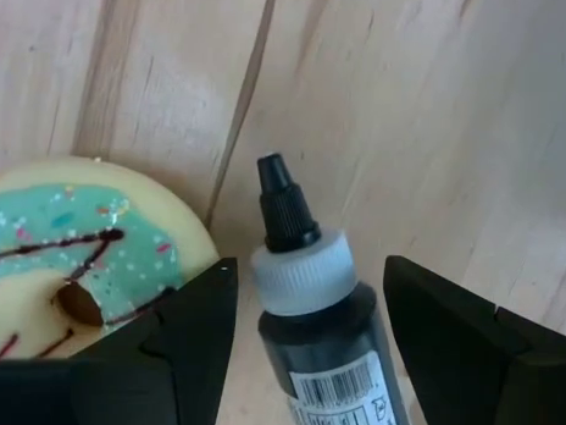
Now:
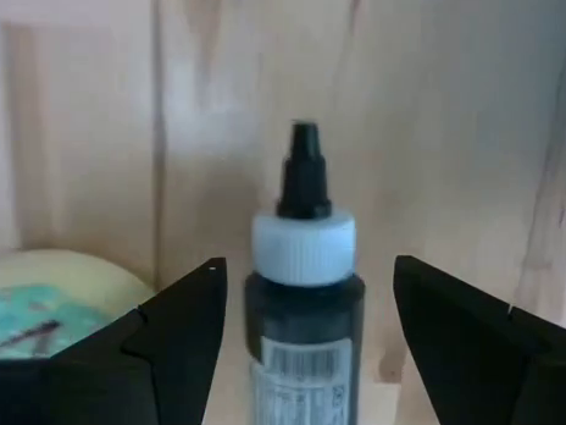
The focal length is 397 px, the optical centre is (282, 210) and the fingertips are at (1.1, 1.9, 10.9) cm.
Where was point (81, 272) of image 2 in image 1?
[147, 189]
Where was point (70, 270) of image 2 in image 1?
[136, 184]
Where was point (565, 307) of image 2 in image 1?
out of view
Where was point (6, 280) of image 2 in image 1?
[67, 175]
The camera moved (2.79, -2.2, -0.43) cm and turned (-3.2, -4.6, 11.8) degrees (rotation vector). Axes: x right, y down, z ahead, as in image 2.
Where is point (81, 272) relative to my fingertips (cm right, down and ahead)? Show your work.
In image 1: (147, 189)
Lens distortion: small
Corrected for the turn = (147, 189) rotated by (3.2, 4.6, -11.8) degrees = (178, 192)
Shift in x = 178 − 81 = 97 px
Pixels from centre = 178 − 282 = -104 px
Depth = (focal length × move right − pixels from centre × move ahead) ÷ shift = (397 × 2.79 − (-104) × (-0.43)) ÷ 97 = (1107.63 − 44.72) ÷ 97 = 1062.91 ÷ 97 = 11.0 cm
Right of the camera = (x − centre x) × depth ÷ focal length = (81 − 282) × 11.0 ÷ 397 = -5.6 cm
Down from the camera = (y − centre y) × depth ÷ focal length = (272 − 210) × 11.0 ÷ 397 = 1.7 cm
From the fingertips = (right, down, depth) − fingertips = (-5.6, 1.7, 11.0) − (1.1, 1.9, 10.9) = (-6.7, -0.2, 0.1) cm
Between the fingers? no
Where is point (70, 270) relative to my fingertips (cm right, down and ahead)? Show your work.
In image 1: (136, 184)
Lens distortion: small
Corrected for the turn = (136, 184) rotated by (3.2, 4.6, -11.8) degrees = (166, 189)
Shift in x = 166 − 70 = 96 px
Pixels from centre = 166 − 282 = -116 px
Depth = (focal length × move right − pixels from centre × move ahead) ÷ shift = (397 × 2.79 − (-116) × (-0.43)) ÷ 96 = (1107.63 − 49.88) ÷ 96 = 1057.75 ÷ 96 = 11.0 cm
Right of the camera = (x − centre x) × depth ÷ focal length = (70 − 282) × 11.0 ÷ 397 = -5.9 cm
Down from the camera = (y − centre y) × depth ÷ focal length = (270 − 210) × 11.0 ÷ 397 = 1.7 cm
From the fingertips = (right, down, depth) − fingertips = (-5.9, 1.7, 11.0) − (1.1, 1.9, 10.9) = (-7.0, -0.2, 0.1) cm
Between the fingers? no
